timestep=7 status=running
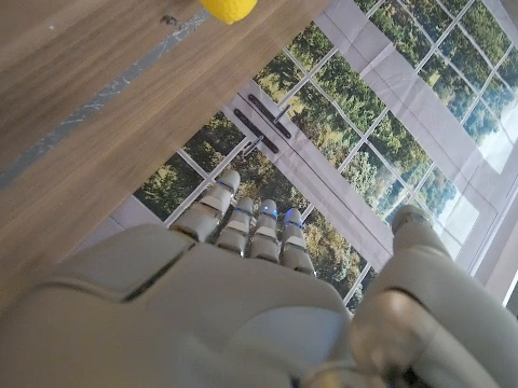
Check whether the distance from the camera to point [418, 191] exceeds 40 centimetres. yep
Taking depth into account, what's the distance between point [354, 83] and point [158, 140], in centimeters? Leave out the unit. 48.3
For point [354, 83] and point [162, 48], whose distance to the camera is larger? point [354, 83]
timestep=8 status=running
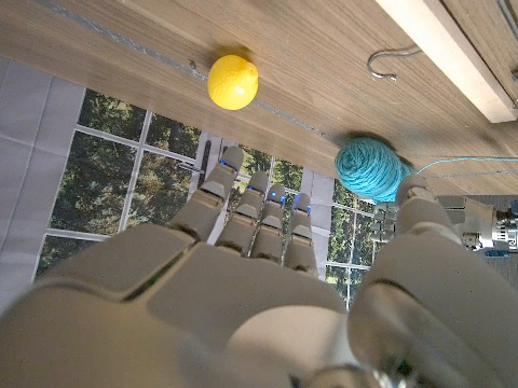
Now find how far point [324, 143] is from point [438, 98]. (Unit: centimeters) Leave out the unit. 27.0
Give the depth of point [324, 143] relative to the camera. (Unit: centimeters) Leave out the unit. 55.0
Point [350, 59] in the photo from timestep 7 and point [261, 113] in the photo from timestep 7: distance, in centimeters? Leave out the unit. 28.8
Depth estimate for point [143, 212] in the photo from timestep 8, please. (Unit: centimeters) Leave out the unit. 60.1
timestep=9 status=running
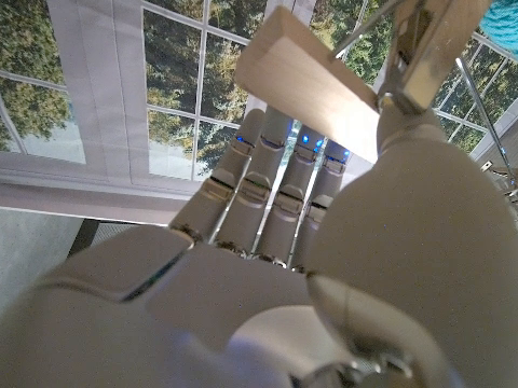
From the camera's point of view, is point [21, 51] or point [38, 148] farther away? point [38, 148]
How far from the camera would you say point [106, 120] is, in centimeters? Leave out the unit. 67.8
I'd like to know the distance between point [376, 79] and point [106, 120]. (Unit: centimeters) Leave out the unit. 71.9
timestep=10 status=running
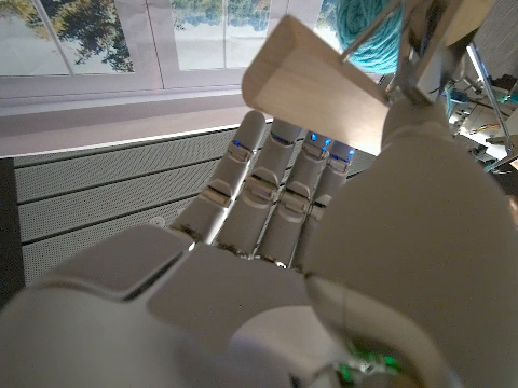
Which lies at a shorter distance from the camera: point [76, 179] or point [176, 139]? point [76, 179]
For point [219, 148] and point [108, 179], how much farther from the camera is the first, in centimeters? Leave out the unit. 22.3
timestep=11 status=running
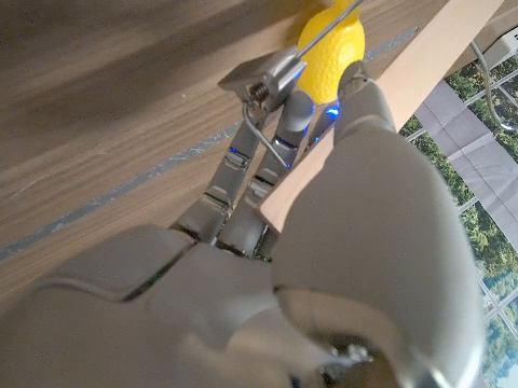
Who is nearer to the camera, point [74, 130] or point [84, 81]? point [84, 81]
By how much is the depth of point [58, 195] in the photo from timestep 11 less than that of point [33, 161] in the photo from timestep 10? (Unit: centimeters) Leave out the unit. 120.7
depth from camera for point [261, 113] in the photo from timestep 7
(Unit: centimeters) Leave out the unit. 55.3
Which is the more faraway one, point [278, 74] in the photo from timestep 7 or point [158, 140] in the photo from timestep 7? point [278, 74] in the photo from timestep 7
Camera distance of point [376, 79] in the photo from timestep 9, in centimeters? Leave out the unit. 64.4
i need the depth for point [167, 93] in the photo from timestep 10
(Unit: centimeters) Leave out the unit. 71.9
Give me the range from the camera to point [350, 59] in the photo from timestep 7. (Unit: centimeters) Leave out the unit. 61.1
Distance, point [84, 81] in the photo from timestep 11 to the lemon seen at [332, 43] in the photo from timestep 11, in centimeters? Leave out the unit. 17.5
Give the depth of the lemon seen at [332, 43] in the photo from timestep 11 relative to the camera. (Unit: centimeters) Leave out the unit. 19.1
